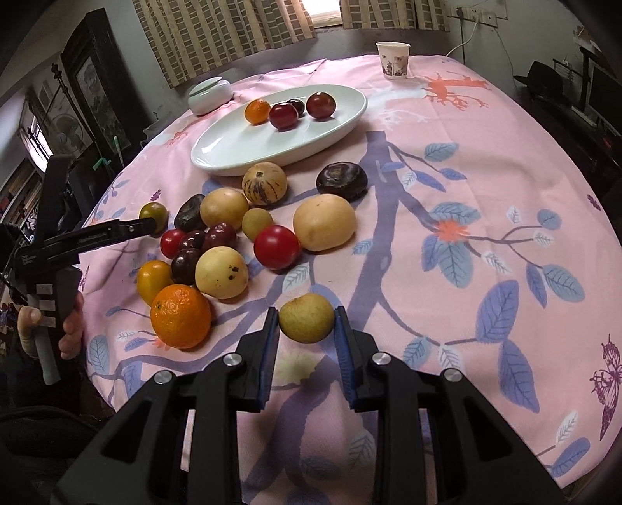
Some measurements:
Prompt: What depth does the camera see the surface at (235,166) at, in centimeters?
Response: 22.3 centimeters

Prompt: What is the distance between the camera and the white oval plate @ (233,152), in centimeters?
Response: 30.8 centimeters

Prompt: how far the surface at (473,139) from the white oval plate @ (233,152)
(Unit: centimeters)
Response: 31.2 centimeters

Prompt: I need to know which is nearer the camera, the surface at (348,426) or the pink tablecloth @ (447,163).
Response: the surface at (348,426)

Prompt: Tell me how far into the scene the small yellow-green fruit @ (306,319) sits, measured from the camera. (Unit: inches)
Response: 4.2 inches

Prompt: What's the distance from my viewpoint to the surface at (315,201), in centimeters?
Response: 16.6 centimeters

